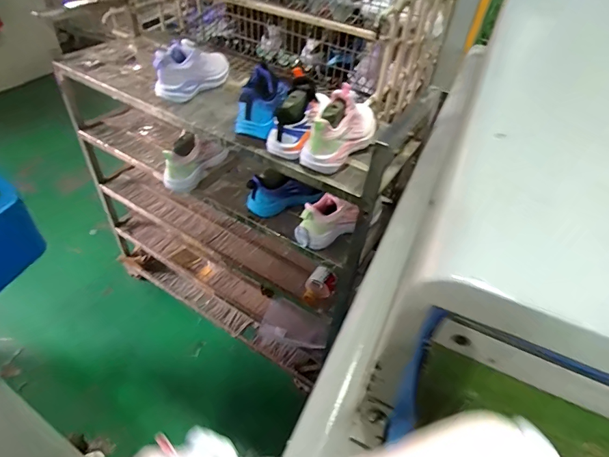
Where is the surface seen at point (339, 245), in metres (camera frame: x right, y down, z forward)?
(0.086, 0.043, 0.955)

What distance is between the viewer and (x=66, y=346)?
143.3 cm

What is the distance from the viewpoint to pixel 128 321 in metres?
1.540

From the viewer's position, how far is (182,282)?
1522 millimetres

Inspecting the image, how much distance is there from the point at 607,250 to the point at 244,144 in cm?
166.5

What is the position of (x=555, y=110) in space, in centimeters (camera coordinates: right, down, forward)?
(110.9, -52.1, 170.8)

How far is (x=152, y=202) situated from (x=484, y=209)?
1558 millimetres

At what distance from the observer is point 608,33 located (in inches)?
58.44

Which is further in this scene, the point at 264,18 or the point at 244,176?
the point at 264,18

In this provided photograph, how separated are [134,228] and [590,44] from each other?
1.926 m

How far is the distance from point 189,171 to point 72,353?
0.913 m

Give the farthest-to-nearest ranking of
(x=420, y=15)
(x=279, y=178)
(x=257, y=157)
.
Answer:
(x=420, y=15) > (x=279, y=178) > (x=257, y=157)

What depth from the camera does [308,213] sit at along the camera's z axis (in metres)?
0.851

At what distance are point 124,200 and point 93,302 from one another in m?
0.540

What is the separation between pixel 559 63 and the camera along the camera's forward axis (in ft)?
5.300

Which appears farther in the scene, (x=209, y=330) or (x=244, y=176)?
(x=209, y=330)

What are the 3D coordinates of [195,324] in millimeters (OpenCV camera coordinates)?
(-428, 376, 1509)

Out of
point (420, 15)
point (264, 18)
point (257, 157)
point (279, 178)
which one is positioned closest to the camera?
point (257, 157)

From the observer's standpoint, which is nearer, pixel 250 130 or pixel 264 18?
pixel 250 130

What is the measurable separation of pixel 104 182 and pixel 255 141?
2.532 feet

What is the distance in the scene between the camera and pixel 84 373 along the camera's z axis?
141.2cm

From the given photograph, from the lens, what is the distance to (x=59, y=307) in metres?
1.505

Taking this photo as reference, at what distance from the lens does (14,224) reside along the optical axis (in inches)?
22.35
